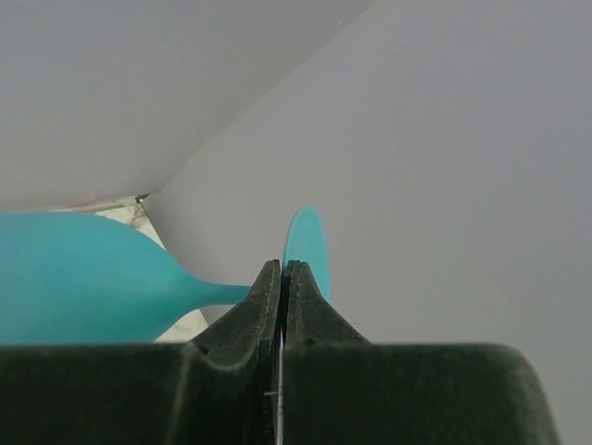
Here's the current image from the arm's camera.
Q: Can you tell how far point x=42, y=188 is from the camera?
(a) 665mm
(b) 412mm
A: b
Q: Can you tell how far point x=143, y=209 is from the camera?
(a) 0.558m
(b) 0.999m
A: a
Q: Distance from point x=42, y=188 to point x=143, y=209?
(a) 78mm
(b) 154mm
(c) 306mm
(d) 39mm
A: b
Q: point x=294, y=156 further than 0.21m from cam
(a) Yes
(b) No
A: a
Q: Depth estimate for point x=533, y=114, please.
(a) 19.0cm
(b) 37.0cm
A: b
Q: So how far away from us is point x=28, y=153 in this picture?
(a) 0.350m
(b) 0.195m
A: a
